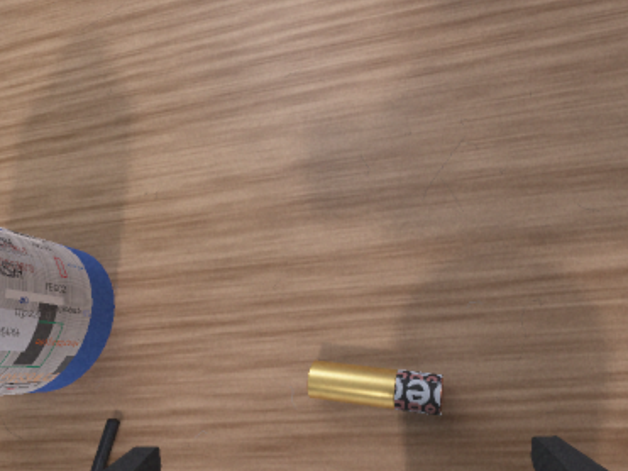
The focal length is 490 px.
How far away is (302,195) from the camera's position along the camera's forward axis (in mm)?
222

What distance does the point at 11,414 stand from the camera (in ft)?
0.781

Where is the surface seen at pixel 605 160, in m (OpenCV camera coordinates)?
(0.116, -0.030, 0.186)

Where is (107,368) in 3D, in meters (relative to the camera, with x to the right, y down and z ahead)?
(-0.093, 0.060, 0.229)

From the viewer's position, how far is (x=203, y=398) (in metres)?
0.212

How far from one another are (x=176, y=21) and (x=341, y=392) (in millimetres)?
214

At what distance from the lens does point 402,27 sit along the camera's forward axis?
228mm

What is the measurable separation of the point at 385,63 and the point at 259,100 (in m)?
0.064

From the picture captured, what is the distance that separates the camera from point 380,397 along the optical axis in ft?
0.582

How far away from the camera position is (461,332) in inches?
7.36

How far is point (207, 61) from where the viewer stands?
25.6 cm

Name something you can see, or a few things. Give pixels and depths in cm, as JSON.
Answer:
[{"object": "battery", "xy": [376, 387], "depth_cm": 17.8}]

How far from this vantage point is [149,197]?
9.67 inches
